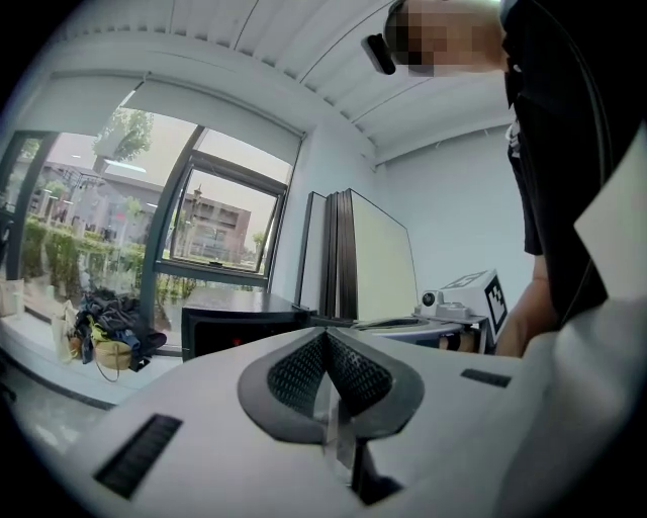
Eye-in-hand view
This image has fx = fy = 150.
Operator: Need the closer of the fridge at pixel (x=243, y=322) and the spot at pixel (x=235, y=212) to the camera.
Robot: fridge at pixel (x=243, y=322)
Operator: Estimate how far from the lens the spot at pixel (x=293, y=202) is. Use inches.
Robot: 46.5
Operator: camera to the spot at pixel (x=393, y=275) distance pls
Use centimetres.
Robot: 104.5
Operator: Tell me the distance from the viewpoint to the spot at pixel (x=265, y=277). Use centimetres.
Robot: 122.1
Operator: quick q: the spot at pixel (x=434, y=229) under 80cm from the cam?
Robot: Nope
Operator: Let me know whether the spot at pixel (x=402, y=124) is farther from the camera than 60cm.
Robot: Yep
